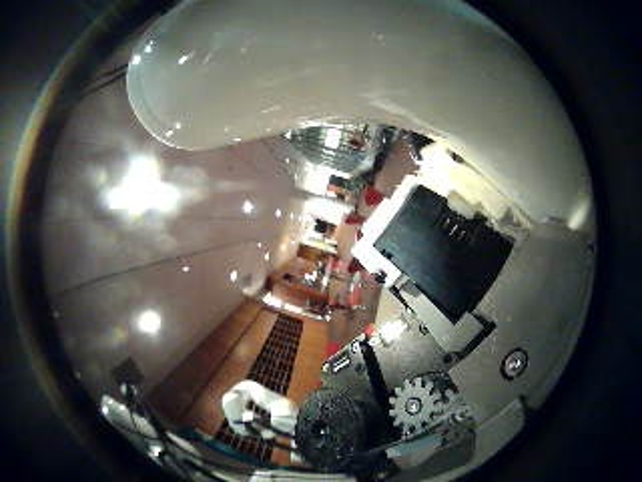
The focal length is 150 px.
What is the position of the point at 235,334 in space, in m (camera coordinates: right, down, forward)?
(-2.074, 2.403, 3.044)

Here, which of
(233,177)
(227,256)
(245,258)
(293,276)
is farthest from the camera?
(293,276)

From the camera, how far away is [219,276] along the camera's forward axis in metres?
2.760

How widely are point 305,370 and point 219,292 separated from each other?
2.704m

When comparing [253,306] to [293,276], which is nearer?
[253,306]

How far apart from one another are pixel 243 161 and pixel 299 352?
14.963 feet

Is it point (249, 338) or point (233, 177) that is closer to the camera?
point (233, 177)

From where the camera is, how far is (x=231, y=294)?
341.2 centimetres

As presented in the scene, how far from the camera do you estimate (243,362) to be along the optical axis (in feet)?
8.085

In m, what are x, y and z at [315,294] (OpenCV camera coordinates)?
(-0.142, 2.144, 5.499)

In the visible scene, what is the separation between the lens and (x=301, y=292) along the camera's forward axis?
18.307ft

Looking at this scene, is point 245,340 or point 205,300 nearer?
point 205,300

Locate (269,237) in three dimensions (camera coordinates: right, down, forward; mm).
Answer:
(-1558, 28, 4618)

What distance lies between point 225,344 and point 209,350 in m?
0.424

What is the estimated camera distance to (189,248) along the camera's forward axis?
1832mm

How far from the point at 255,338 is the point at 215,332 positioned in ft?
3.372

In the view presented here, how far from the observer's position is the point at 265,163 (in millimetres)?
3052

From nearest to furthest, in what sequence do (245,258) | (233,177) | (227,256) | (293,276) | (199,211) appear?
(199,211) → (233,177) → (227,256) → (245,258) → (293,276)

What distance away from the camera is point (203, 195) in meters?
1.836

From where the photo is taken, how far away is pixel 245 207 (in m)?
2.978

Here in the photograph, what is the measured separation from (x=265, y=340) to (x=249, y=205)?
132.24 inches

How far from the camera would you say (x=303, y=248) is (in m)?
6.915

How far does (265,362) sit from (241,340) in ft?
2.647
